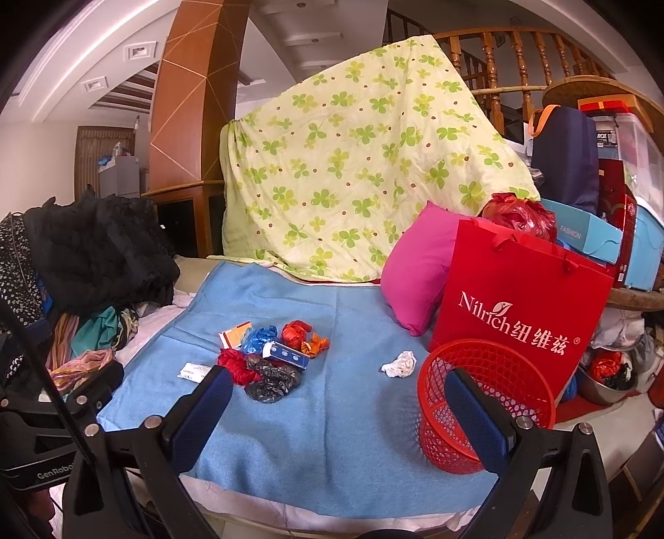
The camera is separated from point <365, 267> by 1.118 metres.
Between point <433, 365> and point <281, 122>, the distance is 1.288 metres.
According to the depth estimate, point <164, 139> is 0.927 metres from the camera.
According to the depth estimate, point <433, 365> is 0.369 metres from the camera.
